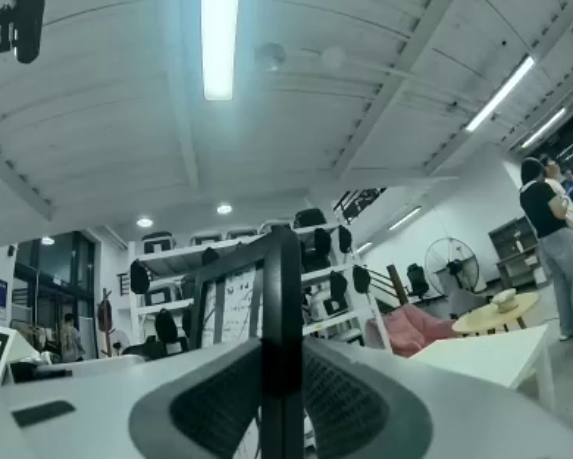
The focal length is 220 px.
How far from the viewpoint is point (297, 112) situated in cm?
205.2

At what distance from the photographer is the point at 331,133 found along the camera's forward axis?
7.988 feet

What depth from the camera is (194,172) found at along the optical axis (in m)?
2.163

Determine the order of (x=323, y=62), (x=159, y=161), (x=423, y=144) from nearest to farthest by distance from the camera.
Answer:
(x=323, y=62) → (x=159, y=161) → (x=423, y=144)

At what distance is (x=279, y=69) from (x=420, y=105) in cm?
183.8

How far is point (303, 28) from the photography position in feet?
4.273

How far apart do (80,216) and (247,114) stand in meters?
2.265

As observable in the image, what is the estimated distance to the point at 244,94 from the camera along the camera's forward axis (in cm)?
171.6

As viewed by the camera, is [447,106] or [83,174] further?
[447,106]

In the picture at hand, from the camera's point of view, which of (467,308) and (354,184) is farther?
(354,184)

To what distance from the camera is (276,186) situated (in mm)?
2753

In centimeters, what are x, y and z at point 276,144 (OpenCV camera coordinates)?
(-10.5, -95.0, 239.8)

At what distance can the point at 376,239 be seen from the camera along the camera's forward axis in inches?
246.87

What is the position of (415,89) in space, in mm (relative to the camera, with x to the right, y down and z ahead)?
(1424, -1552, 2024)

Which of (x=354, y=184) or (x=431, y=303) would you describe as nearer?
(x=354, y=184)

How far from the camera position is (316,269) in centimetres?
201.0

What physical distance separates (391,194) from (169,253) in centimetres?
463.8

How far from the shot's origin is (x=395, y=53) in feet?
5.277

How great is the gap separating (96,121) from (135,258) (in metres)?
1.219

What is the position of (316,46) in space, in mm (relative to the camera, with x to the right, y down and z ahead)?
(243, -1443, 1455)

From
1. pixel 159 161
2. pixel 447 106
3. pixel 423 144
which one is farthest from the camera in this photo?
pixel 423 144

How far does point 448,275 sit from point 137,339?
332.1 cm

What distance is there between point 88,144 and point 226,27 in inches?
65.50
